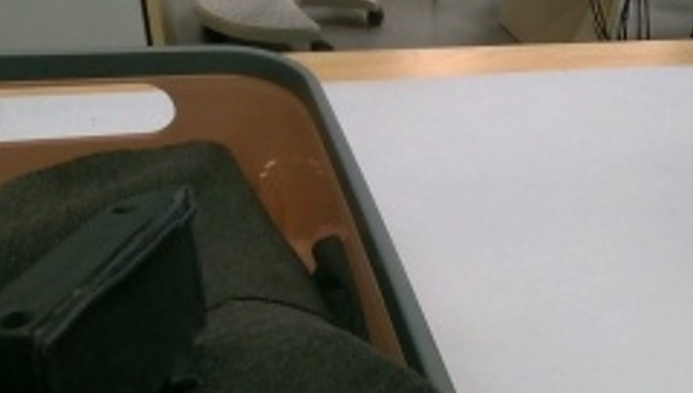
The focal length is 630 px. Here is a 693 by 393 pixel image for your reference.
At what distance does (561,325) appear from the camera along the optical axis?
0.857ft

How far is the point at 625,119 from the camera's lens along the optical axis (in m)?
0.41

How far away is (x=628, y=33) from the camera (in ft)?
5.67

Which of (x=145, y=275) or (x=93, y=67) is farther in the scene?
(x=93, y=67)

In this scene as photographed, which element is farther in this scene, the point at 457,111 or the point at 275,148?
the point at 457,111

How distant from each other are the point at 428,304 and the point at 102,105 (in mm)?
243

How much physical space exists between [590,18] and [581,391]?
1.64 meters

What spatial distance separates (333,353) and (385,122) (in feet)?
1.06

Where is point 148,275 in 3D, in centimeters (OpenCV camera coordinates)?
(-2.5, 1.0, 8.2)

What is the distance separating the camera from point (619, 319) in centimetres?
26.4

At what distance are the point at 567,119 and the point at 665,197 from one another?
92 mm

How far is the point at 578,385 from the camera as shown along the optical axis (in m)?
0.24

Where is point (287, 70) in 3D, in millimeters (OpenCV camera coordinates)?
(-23, -50, 248)

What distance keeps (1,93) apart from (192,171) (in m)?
0.28

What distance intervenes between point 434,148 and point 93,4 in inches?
45.95

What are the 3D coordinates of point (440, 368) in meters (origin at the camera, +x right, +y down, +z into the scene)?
(0.020, 0.036, 0.133)

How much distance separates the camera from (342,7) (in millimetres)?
2191

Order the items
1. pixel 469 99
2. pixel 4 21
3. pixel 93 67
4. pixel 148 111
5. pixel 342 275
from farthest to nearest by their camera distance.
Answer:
pixel 4 21, pixel 469 99, pixel 148 111, pixel 93 67, pixel 342 275

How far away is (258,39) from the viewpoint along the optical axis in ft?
5.99

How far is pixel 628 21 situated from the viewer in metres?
1.72

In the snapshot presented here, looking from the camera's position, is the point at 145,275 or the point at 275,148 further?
the point at 275,148

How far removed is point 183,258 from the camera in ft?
0.30

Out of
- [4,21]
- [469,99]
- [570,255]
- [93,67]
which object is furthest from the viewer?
[4,21]
